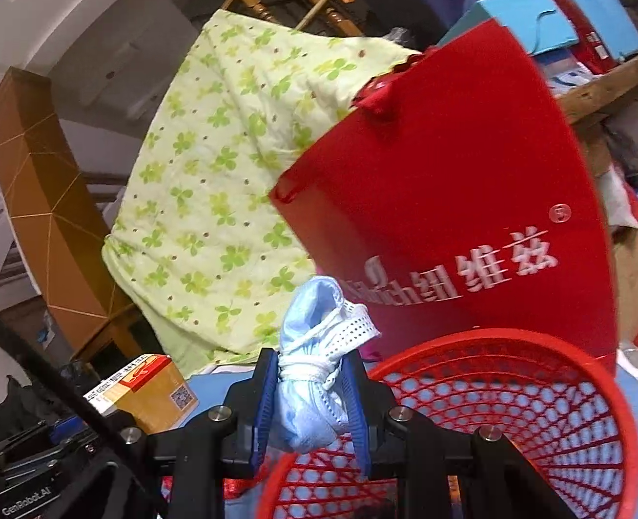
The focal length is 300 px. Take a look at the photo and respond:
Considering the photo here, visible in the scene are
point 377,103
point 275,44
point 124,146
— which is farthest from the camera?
point 124,146

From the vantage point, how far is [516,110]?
0.468ft

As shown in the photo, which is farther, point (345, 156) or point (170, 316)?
point (170, 316)

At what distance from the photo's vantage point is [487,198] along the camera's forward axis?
0.603 ft

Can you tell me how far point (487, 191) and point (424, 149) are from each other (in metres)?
0.052

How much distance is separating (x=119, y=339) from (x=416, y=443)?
1.367m

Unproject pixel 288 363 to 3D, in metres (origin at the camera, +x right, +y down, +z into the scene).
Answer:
(-0.012, 0.041, 0.112)

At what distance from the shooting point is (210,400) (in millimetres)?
773

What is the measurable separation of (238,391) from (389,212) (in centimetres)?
18.2

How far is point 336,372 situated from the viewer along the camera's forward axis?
0.113 meters

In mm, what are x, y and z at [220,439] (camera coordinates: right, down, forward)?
(-26, 49, 68)

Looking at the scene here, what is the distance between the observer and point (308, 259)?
1.096 metres

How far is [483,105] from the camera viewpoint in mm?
152

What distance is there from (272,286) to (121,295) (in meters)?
0.771

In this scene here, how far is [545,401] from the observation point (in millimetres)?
157

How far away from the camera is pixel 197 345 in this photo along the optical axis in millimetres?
1220

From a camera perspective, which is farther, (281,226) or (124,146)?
(124,146)

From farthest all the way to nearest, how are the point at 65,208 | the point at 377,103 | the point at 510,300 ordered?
the point at 65,208 → the point at 510,300 → the point at 377,103

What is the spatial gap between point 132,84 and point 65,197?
2.087 metres

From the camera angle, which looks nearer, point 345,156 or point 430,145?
point 430,145

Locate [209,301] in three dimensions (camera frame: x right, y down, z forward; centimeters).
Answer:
(-43.7, 16.4, 113.6)

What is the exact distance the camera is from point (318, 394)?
0.105 metres

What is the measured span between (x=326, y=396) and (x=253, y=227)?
109.5 cm
